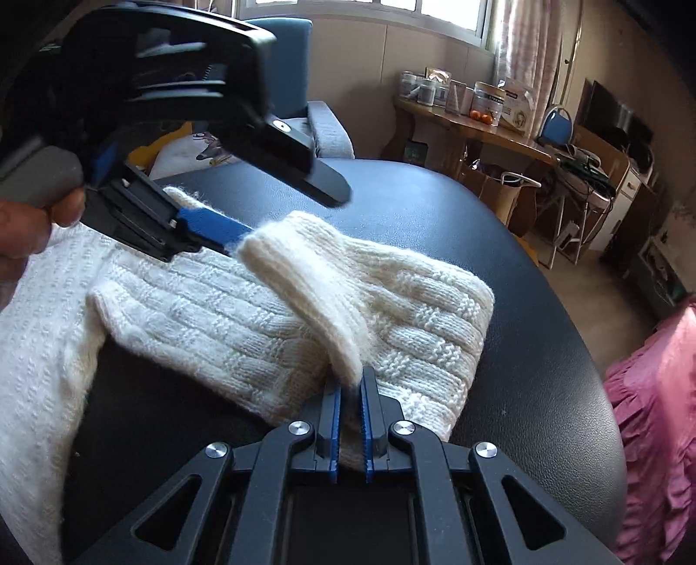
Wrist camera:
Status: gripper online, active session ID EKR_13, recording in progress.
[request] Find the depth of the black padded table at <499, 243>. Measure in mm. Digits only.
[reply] 242
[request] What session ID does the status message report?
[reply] The active session ID is EKR_13.
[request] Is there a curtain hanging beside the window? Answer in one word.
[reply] Yes
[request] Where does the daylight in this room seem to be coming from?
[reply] It comes in through the bright window at the top of the view.
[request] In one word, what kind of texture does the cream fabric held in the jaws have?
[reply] Ribbed
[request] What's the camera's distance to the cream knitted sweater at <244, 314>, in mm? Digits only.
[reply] 162
